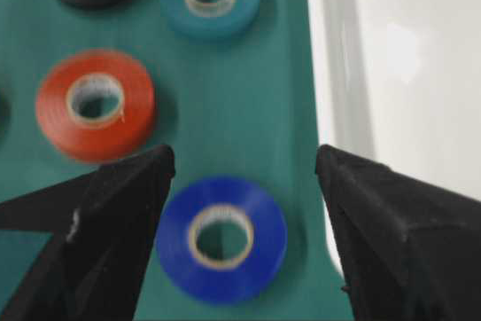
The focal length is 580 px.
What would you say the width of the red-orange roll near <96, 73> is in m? 0.075 m
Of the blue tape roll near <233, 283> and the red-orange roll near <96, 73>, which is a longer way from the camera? the red-orange roll
